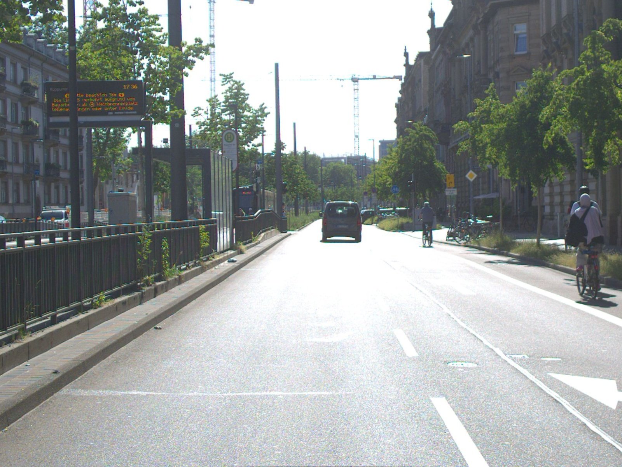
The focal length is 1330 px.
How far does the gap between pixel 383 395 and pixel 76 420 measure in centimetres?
272

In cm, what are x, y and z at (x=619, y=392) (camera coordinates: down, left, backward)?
(134, -263, -1131)

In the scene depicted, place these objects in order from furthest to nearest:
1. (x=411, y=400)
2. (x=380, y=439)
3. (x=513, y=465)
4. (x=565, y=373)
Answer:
1. (x=565, y=373)
2. (x=411, y=400)
3. (x=380, y=439)
4. (x=513, y=465)

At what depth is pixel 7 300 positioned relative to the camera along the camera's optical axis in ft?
37.3

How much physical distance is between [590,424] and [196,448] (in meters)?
2.99

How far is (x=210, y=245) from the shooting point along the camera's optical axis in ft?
94.3

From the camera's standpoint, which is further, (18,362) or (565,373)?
(565,373)

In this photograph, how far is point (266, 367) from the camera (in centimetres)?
1275

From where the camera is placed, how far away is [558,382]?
11.9 m

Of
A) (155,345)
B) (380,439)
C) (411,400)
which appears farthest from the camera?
(155,345)

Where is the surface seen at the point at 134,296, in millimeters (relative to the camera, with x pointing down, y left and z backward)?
(845, 2394, -18110)

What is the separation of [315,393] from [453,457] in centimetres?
298

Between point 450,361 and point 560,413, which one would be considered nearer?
point 560,413

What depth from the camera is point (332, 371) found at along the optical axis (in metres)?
12.5

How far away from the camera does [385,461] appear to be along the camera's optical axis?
26.7ft

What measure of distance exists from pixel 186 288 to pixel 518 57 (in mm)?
58060

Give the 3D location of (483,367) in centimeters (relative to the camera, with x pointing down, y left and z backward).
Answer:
(131, -171, -1317)

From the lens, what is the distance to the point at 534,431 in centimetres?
937

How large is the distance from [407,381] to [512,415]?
6.89 ft

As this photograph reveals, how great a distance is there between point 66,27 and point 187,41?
1518 centimetres

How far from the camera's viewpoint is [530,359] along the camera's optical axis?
542 inches

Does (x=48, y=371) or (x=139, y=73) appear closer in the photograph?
(x=48, y=371)

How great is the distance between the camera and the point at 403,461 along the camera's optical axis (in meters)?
8.13
